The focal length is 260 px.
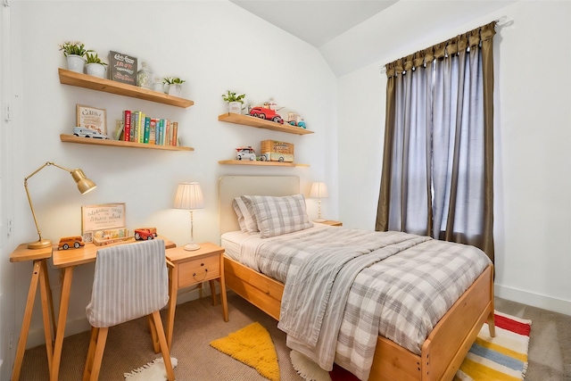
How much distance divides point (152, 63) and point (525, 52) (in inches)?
135

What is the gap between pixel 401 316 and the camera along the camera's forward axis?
3.93 ft

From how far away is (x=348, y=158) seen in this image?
402 cm

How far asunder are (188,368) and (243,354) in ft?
1.12

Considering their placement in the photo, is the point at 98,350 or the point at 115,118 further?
the point at 115,118

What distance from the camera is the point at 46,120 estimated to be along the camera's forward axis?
185 centimetres

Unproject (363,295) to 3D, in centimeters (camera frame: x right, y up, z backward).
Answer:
(40, -54, -135)

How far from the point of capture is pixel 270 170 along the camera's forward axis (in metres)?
3.26

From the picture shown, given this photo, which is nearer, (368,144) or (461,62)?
(461,62)

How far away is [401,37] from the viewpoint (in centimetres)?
321

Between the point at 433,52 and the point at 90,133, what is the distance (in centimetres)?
348

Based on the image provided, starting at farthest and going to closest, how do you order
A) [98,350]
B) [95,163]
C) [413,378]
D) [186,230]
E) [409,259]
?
[186,230] > [95,163] > [409,259] > [98,350] > [413,378]

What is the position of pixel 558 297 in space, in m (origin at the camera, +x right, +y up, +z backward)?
(2.43, -0.95, -2.34)

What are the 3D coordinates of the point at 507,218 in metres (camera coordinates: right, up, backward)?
(2.19, -0.27, -2.60)

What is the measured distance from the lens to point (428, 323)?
1.17 metres

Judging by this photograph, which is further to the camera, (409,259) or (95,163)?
(95,163)

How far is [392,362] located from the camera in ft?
3.96

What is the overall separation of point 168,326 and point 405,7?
3.82m

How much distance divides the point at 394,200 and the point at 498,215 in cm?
106

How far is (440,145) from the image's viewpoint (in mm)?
2957

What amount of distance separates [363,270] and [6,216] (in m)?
2.13

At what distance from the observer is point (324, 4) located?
2943 millimetres

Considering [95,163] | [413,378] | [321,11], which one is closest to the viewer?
[413,378]
